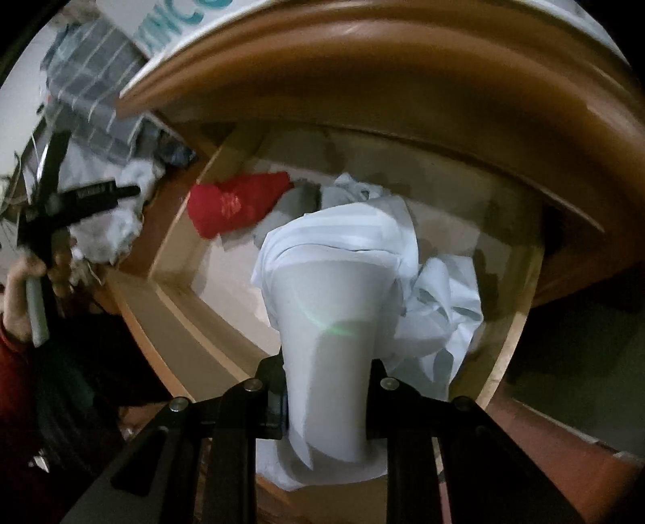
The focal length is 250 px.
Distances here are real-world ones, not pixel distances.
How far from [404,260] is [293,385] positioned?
0.257ft

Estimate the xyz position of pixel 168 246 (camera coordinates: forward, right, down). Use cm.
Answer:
(28.7, -20.4, -3.6)

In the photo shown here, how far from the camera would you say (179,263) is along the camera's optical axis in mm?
311

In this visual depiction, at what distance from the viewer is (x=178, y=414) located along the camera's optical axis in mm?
62

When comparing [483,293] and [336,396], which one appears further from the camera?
[483,293]

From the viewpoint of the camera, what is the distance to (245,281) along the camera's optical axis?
12.04 inches

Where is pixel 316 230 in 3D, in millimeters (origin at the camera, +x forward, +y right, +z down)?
(114, -2, -20)

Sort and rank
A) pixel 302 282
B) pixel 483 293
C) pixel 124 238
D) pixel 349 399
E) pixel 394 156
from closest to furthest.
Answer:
pixel 349 399 < pixel 302 282 < pixel 483 293 < pixel 394 156 < pixel 124 238

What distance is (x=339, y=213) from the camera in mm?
116

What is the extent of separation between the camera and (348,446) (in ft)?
0.233

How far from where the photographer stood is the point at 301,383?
83 mm

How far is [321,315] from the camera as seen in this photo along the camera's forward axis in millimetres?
94

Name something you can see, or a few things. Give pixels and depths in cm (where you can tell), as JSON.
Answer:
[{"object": "printed letters", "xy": [189, 17]}, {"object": "pale underwear", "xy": [331, 322], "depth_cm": 9.2}, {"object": "drawer", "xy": [193, 322]}, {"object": "grey roll", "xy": [300, 201], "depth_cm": 25.3}]

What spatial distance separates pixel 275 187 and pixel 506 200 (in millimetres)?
269

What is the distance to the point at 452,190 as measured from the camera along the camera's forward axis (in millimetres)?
238

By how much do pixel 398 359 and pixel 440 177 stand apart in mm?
218

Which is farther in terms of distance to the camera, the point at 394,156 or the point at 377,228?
the point at 394,156
